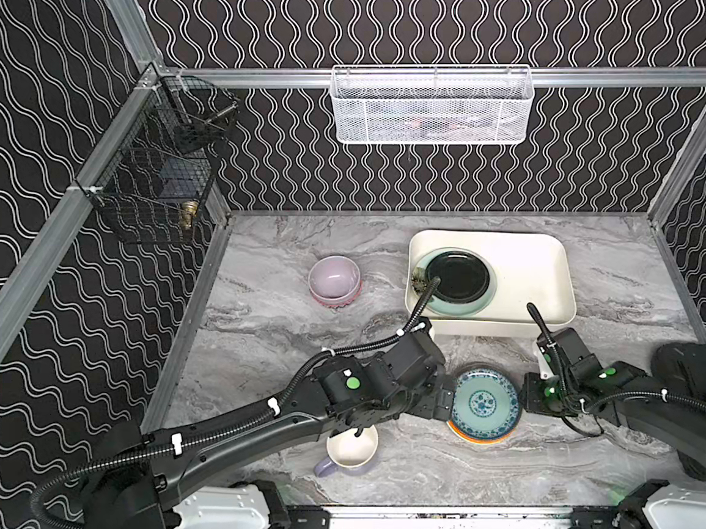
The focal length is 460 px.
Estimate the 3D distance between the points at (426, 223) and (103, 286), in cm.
72.0
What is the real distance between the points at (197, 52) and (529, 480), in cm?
104.7
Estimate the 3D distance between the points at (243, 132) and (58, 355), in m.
0.60
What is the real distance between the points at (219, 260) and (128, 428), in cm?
75.8
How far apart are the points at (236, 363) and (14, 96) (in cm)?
57.8
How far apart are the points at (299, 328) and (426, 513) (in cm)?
45.5
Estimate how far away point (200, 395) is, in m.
0.91
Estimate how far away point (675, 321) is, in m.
1.03
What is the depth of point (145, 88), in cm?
90.0
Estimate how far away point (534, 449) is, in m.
0.85
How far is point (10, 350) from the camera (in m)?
0.57
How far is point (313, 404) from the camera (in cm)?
50.6
